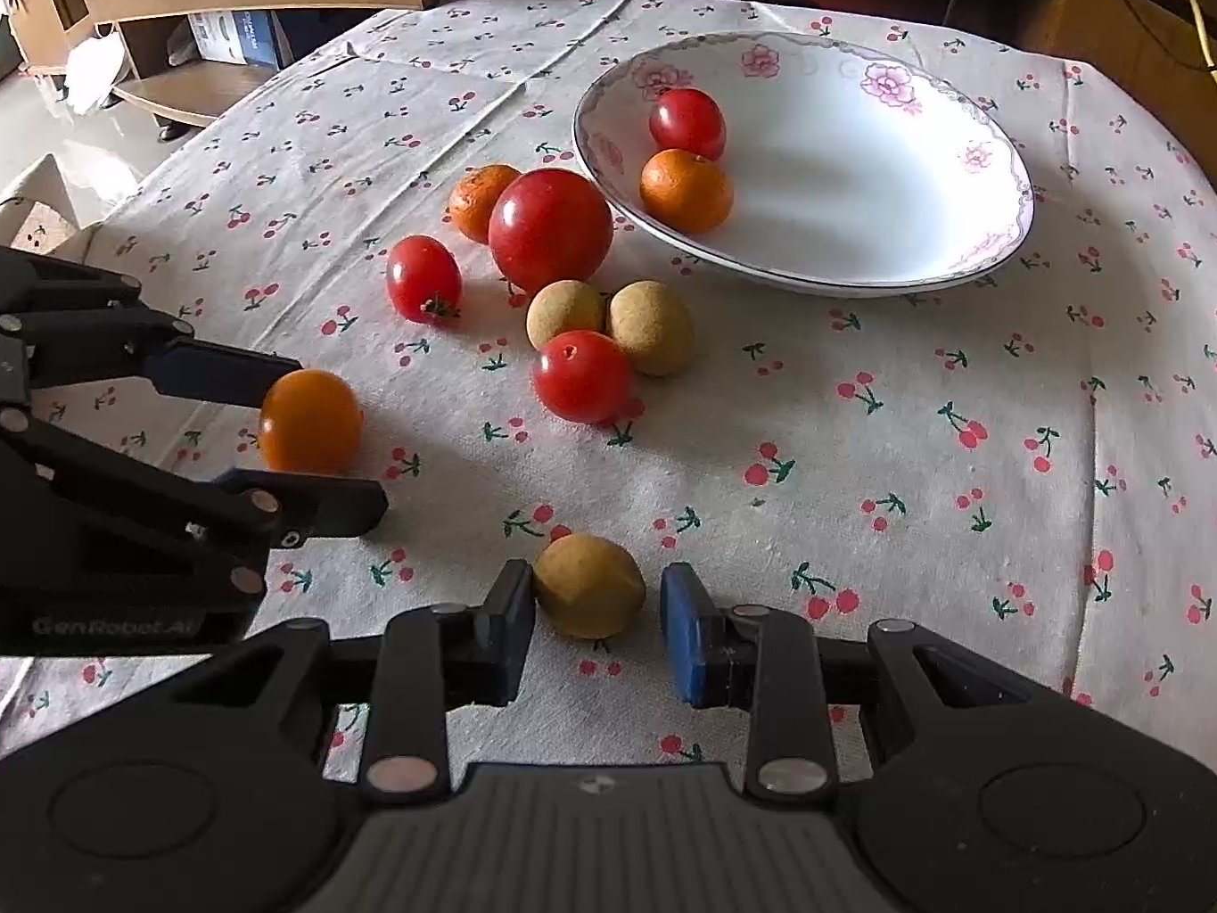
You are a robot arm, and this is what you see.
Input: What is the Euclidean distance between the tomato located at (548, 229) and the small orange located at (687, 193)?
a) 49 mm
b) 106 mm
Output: a) 49 mm
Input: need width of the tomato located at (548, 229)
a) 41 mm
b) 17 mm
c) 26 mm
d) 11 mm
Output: a) 41 mm
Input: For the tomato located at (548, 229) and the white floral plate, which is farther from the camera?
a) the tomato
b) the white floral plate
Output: b) the white floral plate
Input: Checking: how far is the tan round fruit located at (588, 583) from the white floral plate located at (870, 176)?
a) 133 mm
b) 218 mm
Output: b) 218 mm
